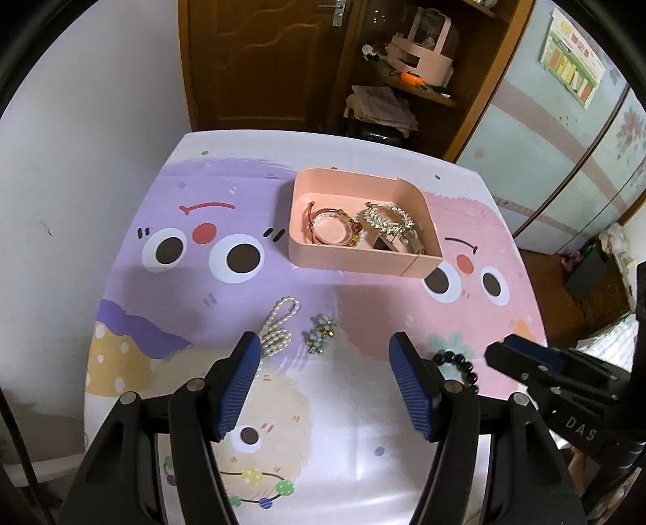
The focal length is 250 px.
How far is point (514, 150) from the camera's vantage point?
0.696 m

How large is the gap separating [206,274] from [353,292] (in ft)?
0.550

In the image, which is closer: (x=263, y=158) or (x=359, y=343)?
(x=359, y=343)

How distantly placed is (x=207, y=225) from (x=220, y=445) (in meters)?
0.255

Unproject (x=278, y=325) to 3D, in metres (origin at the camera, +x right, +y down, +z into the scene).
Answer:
(-0.043, 0.051, 0.245)

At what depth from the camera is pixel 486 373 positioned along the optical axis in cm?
24.8

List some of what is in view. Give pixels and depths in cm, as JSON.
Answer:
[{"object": "pink box", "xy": [363, 259], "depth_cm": 26.4}]

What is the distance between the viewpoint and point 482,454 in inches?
7.63

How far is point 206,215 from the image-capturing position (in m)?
0.300

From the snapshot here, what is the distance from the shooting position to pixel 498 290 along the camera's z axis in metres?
0.314

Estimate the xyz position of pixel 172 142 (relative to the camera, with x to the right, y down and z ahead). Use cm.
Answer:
(-80.1, -70.9, 102.1)

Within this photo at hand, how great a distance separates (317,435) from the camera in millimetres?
199

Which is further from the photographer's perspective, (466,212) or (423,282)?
(466,212)

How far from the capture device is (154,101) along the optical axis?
0.732 m

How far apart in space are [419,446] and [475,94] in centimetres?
91.4

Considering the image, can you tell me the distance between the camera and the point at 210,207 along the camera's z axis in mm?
306

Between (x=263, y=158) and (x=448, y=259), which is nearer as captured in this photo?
(x=448, y=259)

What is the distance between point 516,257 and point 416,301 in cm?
27.0
